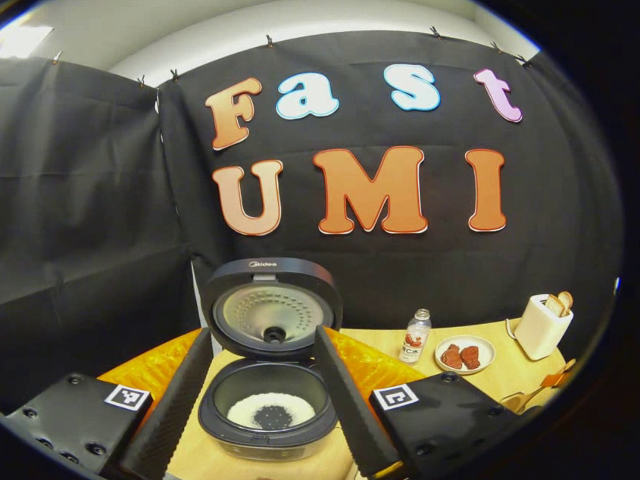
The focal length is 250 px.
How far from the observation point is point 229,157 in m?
0.911

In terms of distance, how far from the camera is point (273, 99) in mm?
797

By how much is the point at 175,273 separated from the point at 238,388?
0.801 m

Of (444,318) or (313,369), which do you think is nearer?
(313,369)

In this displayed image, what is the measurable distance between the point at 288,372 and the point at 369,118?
0.844 metres

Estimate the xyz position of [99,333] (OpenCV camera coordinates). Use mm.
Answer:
(-728, 393, 514)

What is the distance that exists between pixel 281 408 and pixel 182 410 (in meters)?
0.432

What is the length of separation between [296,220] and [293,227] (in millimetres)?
32

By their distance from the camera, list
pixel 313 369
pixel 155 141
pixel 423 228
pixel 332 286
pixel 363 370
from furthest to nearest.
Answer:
1. pixel 155 141
2. pixel 423 228
3. pixel 313 369
4. pixel 332 286
5. pixel 363 370

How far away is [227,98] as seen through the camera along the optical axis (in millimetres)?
845

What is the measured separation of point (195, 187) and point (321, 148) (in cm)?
63.8

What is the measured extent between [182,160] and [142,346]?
1010 mm

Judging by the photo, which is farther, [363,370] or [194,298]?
[194,298]

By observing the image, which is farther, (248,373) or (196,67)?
(196,67)

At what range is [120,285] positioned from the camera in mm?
638

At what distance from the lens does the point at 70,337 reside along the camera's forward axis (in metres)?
0.387

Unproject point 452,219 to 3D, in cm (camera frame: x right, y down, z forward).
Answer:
(44.3, -6.8, 71.1)

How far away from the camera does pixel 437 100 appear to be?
0.644 meters

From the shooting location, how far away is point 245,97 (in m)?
0.824

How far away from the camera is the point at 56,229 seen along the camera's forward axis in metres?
0.395

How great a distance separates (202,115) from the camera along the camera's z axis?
0.895 metres

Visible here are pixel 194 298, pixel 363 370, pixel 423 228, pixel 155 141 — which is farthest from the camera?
pixel 194 298

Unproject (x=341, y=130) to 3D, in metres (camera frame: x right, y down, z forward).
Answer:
(0.094, -0.416, 0.749)
